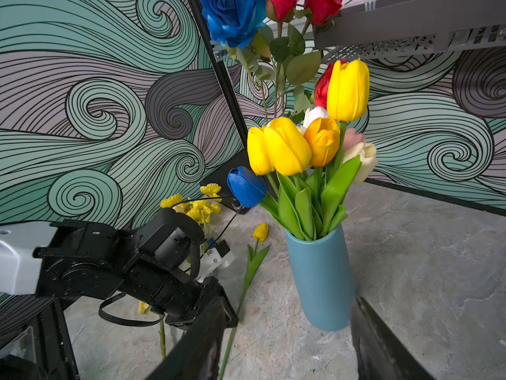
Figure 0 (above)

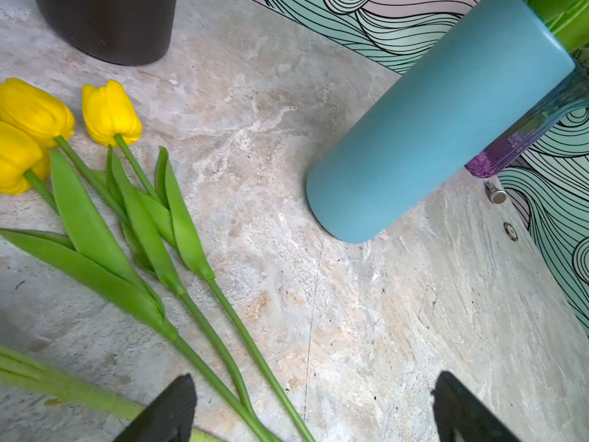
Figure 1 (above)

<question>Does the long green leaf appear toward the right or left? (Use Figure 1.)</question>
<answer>left</answer>
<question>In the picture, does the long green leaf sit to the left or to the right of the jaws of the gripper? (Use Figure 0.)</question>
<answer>right</answer>
